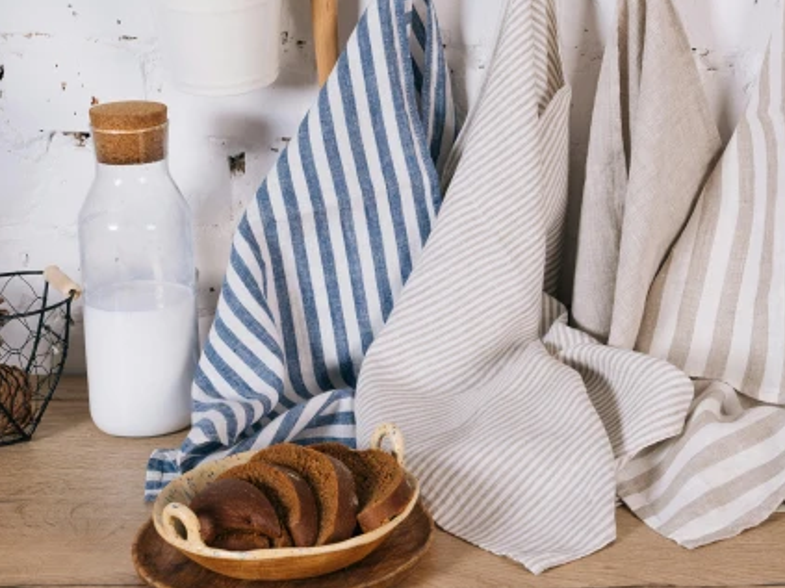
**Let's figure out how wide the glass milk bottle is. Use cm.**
around 9 centimetres

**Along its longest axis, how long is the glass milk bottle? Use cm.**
around 27 centimetres

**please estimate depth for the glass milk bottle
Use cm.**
around 176 centimetres

